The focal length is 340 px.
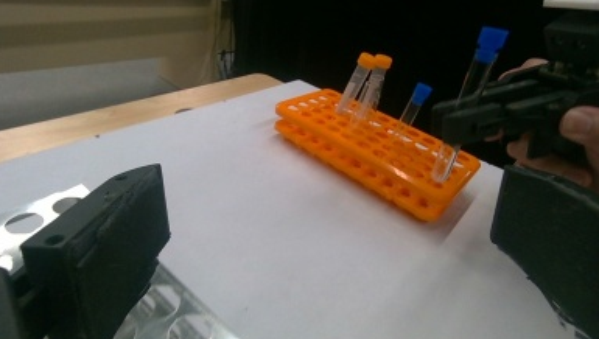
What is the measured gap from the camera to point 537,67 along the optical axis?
27.6 cm

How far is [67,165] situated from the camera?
0.34 metres

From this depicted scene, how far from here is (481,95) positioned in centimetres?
24.4

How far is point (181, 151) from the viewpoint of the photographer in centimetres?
40.0

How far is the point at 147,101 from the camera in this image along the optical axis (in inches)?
20.77

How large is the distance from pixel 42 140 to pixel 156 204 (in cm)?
42.1

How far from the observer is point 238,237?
30.6 cm

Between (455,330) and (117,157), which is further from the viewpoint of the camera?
(117,157)

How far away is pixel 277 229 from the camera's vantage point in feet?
1.06

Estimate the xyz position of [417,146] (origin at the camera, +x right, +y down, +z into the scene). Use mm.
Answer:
(144, -27, 414)

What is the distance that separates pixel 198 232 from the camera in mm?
302

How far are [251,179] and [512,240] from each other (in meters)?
0.31

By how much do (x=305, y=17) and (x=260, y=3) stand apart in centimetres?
19.8

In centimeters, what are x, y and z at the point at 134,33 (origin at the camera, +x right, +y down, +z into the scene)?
(-73.5, -60.7, 148.6)

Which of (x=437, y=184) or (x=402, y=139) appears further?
(x=402, y=139)

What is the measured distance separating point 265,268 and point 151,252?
0.21m
